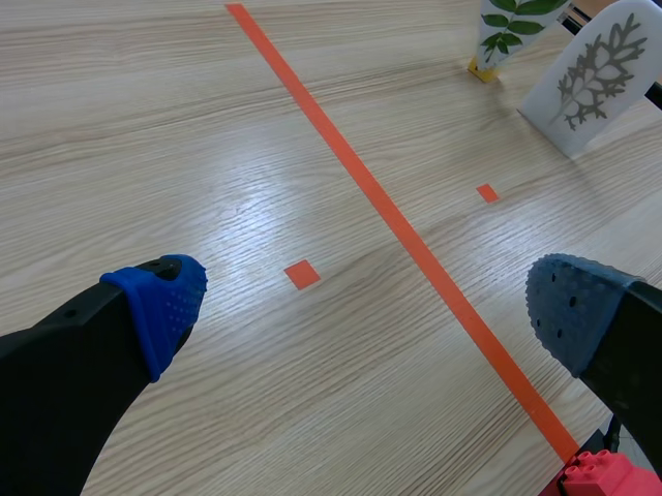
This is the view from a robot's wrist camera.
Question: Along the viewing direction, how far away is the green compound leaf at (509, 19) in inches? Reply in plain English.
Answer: Estimated at 16in.

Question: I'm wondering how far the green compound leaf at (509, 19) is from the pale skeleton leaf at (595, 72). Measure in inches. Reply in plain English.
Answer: approx 4in

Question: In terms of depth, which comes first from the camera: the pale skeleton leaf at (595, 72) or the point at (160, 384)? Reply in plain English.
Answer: That would be the point at (160, 384).

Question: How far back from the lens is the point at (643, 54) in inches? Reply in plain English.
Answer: It's about 15in away.

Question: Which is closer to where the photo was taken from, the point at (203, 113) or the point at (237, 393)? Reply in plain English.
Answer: Should be the point at (237, 393).

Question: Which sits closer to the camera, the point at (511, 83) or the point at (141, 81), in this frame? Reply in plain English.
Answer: the point at (141, 81)

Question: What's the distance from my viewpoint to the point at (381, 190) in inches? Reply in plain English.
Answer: Roughly 14in from the viewpoint.

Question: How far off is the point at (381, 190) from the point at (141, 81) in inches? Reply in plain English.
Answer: It's about 9in.

